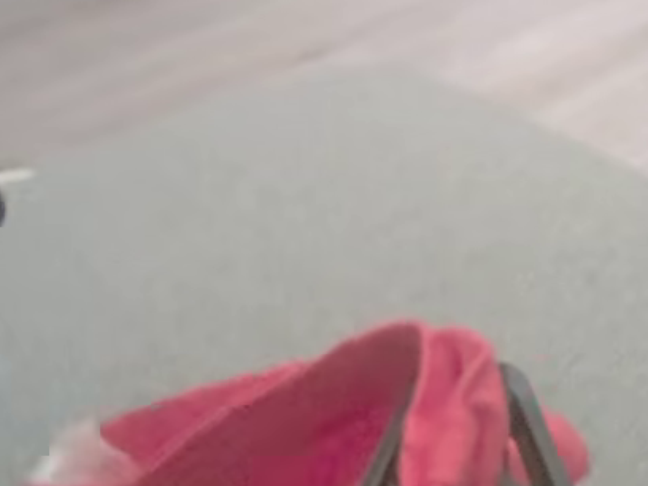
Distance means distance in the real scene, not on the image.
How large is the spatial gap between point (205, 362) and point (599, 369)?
0.523 ft

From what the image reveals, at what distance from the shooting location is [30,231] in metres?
0.449

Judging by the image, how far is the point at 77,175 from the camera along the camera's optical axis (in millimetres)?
497

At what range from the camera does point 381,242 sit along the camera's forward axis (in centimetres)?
38.0

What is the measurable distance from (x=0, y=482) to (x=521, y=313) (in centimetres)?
21.1

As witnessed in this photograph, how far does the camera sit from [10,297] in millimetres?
400

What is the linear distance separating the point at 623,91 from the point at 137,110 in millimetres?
791

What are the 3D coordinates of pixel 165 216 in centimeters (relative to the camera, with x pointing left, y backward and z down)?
(8.1, -43.3, -1.2)

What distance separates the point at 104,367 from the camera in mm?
343

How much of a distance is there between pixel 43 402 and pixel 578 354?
0.216 meters

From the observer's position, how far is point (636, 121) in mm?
1132

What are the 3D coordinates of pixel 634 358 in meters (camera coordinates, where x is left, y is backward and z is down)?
(-0.120, -0.289, 0.044)

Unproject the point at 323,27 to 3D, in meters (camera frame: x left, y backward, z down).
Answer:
(-0.004, -1.548, -0.402)

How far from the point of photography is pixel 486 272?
34.7cm

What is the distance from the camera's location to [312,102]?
1.734ft

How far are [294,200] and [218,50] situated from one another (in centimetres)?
117.3

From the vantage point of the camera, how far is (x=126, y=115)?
1.373m
